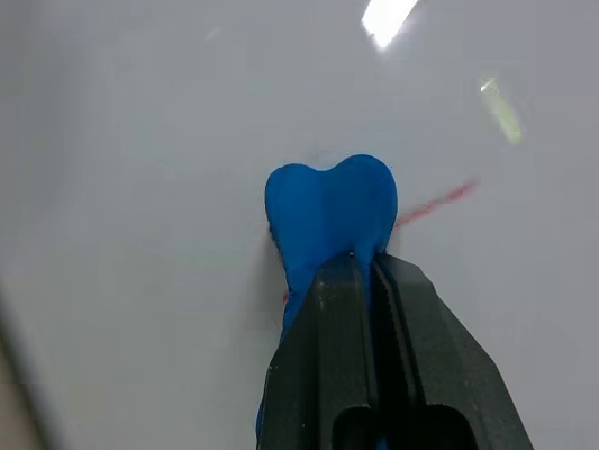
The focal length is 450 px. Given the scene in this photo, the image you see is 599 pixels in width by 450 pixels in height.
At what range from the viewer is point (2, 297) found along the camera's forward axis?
146mm

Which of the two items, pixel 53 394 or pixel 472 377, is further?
pixel 53 394

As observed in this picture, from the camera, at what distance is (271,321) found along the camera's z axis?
0.12 m

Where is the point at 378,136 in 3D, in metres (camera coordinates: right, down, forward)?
(0.023, -0.025, 0.126)

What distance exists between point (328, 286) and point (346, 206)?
0.04 meters

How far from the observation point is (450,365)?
63 millimetres

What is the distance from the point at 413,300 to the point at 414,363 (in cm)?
1.2

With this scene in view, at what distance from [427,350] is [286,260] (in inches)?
2.03

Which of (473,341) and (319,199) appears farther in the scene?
(319,199)

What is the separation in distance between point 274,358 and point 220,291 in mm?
58

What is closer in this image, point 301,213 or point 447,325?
point 447,325

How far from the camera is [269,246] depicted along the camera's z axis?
0.12m

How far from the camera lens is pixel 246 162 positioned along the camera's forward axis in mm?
130

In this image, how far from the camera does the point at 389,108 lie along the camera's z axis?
0.416 feet

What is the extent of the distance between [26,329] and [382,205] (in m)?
0.12

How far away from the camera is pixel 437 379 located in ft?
0.20

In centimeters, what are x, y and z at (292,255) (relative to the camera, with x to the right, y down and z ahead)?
(-0.2, 0.8, 11.0)

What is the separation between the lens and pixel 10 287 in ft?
0.47

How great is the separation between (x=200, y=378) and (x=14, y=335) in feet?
0.22

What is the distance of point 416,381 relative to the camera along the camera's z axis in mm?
61

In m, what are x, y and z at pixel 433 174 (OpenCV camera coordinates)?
(0.037, -0.014, 0.121)
